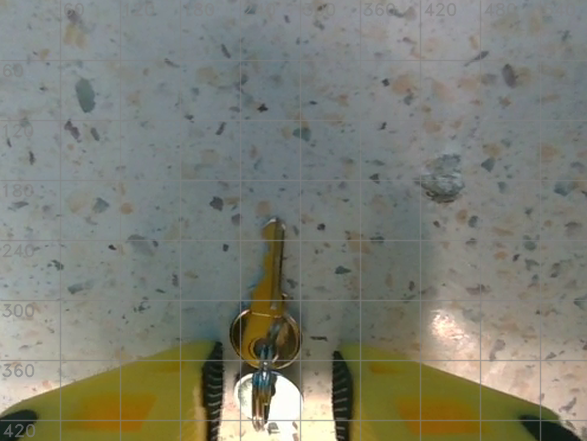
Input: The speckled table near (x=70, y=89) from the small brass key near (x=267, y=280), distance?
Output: about 49 mm
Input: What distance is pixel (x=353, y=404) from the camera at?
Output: about 75 mm
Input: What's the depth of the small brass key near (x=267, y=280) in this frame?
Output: about 86 mm
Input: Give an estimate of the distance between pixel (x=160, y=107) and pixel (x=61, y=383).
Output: about 63 mm
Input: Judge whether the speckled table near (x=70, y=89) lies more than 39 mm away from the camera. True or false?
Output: true
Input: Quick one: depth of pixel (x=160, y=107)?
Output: about 77 mm
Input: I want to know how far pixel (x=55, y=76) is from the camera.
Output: about 75 mm
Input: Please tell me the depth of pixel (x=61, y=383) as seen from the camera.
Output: about 96 mm
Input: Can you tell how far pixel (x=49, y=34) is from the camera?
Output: about 73 mm
